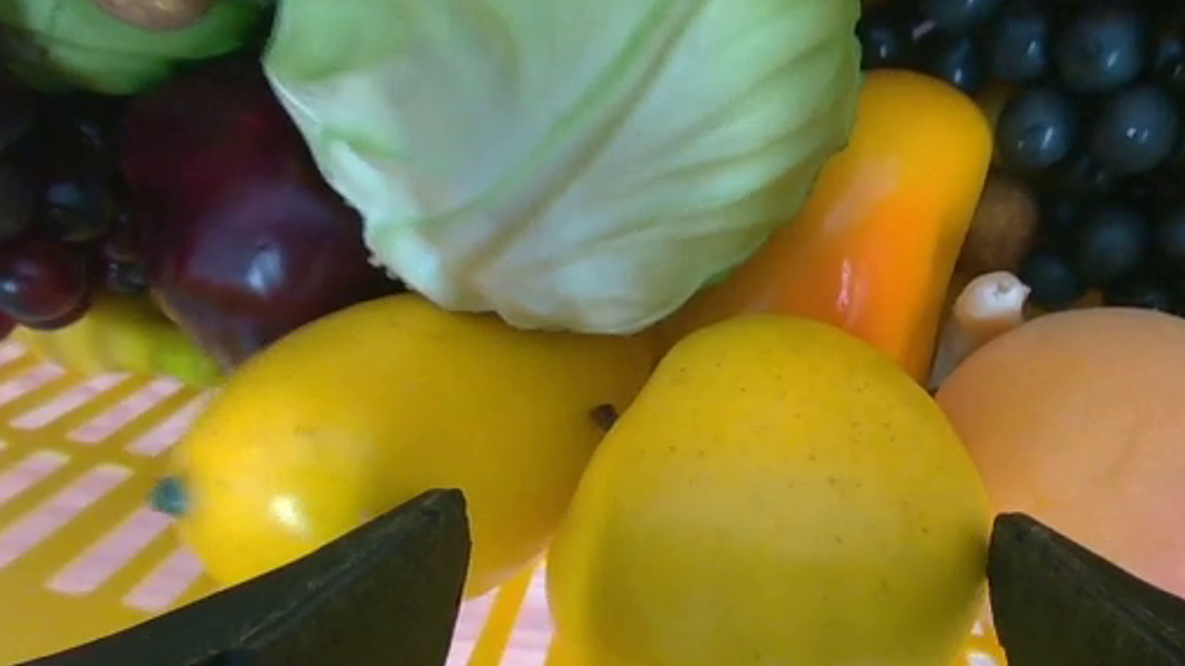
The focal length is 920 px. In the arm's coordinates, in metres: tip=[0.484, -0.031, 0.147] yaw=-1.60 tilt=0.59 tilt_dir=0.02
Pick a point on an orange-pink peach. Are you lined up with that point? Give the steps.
Orange-pink peach: at (1134, 452)
Going straight down, the gripper lands at: (722, 516)
Offset right in the picture ≈ 0.074 m
Offset up in the picture ≈ 0.007 m
Picture right, in the arm's axes = (cos(yaw), sin(yaw)) = (cos(-1.60), sin(-1.60)) = (-0.029, -1.000)
Picture up, in the arm's axes = (-sin(yaw), cos(yaw)) = (1.000, -0.029)
Move = offset right · picture right + offset up · picture up = 0.074 · (-0.029, -1.000) + 0.007 · (1.000, -0.029) = (0.005, -0.074) m
Target = tip + move = (0.484, -0.031) + (0.005, -0.074) = (0.489, -0.105) m
Length of the move = √(0.005² + (-0.074)²) = 0.074 m
Lined up (within 0.02 m)? 0.074 ≥ 0.02, so no
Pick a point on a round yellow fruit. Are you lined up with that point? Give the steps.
Round yellow fruit: at (770, 536)
Going straight down, the gripper lands at: (722, 516)
Offset right in the picture ≈ 0.008 m
Offset up in the picture ≈ 0.004 m
Picture right, in the arm's axes = (cos(yaw), sin(yaw)) = (cos(-1.60), sin(-1.60)) = (-0.029, -1.000)
Picture up, in the arm's axes = (-sin(yaw), cos(yaw)) = (1.000, -0.029)
Move = offset right · picture right + offset up · picture up = 0.008 · (-0.029, -1.000) + 0.004 · (1.000, -0.029) = (0.004, -0.008) m
Target = tip + move = (0.484, -0.031) + (0.004, -0.008) = (0.488, -0.039) m
Length of the move = √(0.004² + (-0.008)²) = 0.009 m
Lined up (within 0.02 m)? 0.009 < 0.02, so yes
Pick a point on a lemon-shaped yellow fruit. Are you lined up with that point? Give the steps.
Lemon-shaped yellow fruit: at (361, 447)
Going straight down, the gripper lands at: (722, 516)
Offset right in the picture ≈ -0.058 m
Offset up in the picture ≈ 0.010 m
Picture right, in the arm's axes = (cos(yaw), sin(yaw)) = (cos(-1.60), sin(-1.60)) = (-0.029, -1.000)
Picture up, in the arm's axes = (-sin(yaw), cos(yaw)) = (1.000, -0.029)
Move = offset right · picture right + offset up · picture up = -0.058 · (-0.029, -1.000) + 0.010 · (1.000, -0.029) = (0.012, 0.058) m
Target = tip + move = (0.484, -0.031) + (0.012, 0.058) = (0.496, 0.027) m
Length of the move = √(0.012² + 0.058²) = 0.059 m
Lined up (within 0.02 m)? 0.059 ≥ 0.02, so no
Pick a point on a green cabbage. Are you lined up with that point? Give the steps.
Green cabbage: at (562, 66)
Going straight down, the gripper lands at: (722, 516)
Offset right in the picture ≈ -0.023 m
Offset up in the picture ≈ 0.068 m
Picture right, in the arm's axes = (cos(yaw), sin(yaw)) = (cos(-1.60), sin(-1.60)) = (-0.029, -1.000)
Picture up, in the arm's axes = (-sin(yaw), cos(yaw)) = (1.000, -0.029)
Move = offset right · picture right + offset up · picture up = -0.023 · (-0.029, -1.000) + 0.068 · (1.000, -0.029) = (0.069, 0.021) m
Target = tip + move = (0.484, -0.031) + (0.069, 0.021) = (0.553, -0.010) m
Length of the move = √(0.069² + 0.021²) = 0.072 m
Lined up (within 0.02 m)? 0.072 ≥ 0.02, so no
